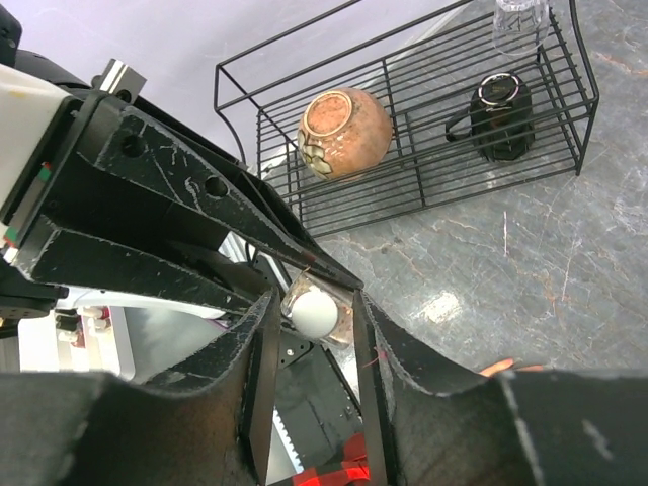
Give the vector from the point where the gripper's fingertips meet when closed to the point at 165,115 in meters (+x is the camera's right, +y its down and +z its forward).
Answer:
(-0.060, -0.072, 0.008)

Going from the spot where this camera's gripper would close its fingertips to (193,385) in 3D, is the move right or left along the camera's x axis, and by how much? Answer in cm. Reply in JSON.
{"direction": "left", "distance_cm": 2.0}

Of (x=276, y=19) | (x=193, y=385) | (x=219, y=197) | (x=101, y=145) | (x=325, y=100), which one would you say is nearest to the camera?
(x=193, y=385)

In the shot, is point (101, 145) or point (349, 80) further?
point (349, 80)

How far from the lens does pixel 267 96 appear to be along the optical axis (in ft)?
2.410

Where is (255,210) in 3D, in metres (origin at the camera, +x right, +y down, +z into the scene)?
(-0.027, -0.014, 0.161)

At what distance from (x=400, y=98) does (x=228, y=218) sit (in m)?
0.629

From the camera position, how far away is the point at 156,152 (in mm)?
134

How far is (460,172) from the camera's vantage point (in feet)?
2.018

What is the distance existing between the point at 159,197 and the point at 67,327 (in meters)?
0.816

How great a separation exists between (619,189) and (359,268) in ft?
1.212

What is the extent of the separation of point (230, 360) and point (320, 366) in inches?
21.92

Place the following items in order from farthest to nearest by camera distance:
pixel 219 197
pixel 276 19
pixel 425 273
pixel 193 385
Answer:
pixel 276 19, pixel 425 273, pixel 219 197, pixel 193 385

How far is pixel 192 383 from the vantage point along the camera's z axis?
2.69 inches

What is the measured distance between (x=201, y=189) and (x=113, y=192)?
33mm

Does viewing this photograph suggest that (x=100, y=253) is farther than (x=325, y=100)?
No

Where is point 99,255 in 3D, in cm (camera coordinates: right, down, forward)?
(-7.8, 0.4, 13.8)

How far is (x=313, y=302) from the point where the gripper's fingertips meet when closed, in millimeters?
14

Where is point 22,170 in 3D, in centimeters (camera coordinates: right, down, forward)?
(-9.9, -2.4, 12.9)

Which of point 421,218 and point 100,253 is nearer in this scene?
point 100,253

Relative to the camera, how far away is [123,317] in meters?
0.822

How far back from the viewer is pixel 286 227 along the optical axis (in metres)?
0.197

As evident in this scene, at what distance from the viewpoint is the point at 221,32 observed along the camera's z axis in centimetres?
61.1

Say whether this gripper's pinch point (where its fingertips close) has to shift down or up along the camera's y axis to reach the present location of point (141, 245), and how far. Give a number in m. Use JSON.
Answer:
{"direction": "up", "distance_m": 0.020}

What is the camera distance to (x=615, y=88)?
0.557 meters

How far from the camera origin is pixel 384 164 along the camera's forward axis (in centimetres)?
49.8

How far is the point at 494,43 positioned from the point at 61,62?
1.899ft
